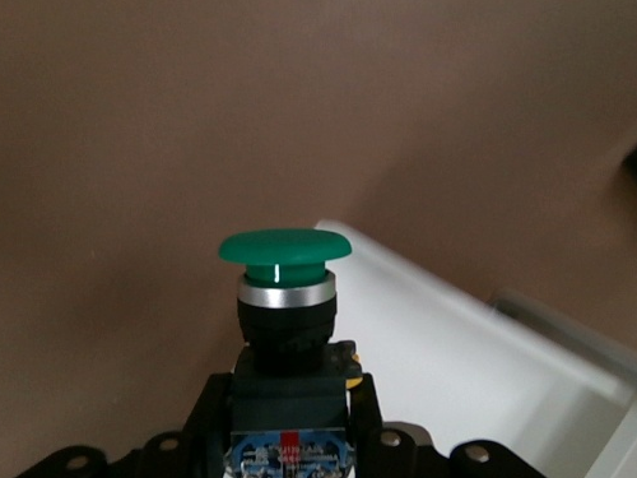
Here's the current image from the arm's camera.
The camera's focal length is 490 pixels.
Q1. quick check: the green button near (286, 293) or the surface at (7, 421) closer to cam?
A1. the green button near (286, 293)

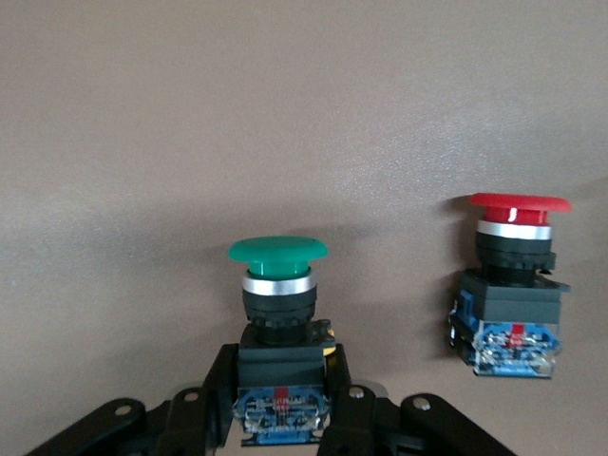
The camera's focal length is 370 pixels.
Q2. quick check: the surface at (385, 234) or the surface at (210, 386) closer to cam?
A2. the surface at (210, 386)

